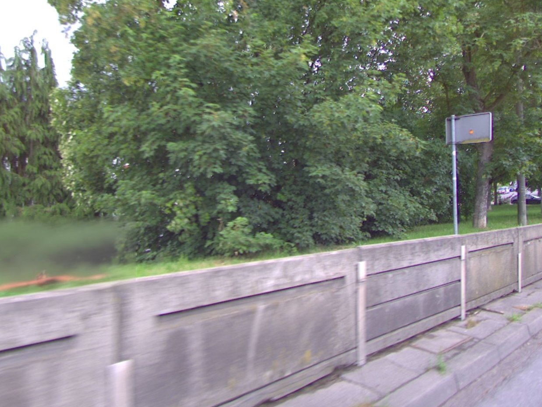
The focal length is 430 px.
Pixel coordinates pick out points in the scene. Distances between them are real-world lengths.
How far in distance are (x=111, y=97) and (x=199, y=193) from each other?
10.1ft

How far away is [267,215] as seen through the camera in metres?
8.76

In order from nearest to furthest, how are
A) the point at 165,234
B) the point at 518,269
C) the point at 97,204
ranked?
the point at 518,269 → the point at 97,204 → the point at 165,234

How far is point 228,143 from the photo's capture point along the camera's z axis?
719 cm

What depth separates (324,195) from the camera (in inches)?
359

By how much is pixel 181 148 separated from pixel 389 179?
7515mm

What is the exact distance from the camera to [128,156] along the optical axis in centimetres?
869

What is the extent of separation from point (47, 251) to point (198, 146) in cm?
967

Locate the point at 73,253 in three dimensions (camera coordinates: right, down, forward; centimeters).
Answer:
(-698, 172, 1478)

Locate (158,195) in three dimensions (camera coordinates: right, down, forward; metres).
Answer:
(-2.08, -0.14, 7.85)

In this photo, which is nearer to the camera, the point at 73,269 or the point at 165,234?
the point at 165,234

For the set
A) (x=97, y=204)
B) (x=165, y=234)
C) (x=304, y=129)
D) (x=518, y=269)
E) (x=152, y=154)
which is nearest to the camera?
(x=518, y=269)

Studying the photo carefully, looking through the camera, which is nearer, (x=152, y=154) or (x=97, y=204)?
(x=152, y=154)

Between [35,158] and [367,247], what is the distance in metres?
14.7

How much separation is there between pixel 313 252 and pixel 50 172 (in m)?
14.0

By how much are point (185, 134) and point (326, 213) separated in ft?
10.3

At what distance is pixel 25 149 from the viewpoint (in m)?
17.7

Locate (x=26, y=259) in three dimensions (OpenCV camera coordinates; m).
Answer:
(-7.92, 1.78, 13.38)

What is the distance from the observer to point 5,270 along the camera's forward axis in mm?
12821

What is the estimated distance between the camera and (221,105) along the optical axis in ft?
25.5

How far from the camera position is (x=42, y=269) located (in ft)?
45.3

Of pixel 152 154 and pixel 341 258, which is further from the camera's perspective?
pixel 152 154

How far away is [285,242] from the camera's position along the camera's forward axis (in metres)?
9.96
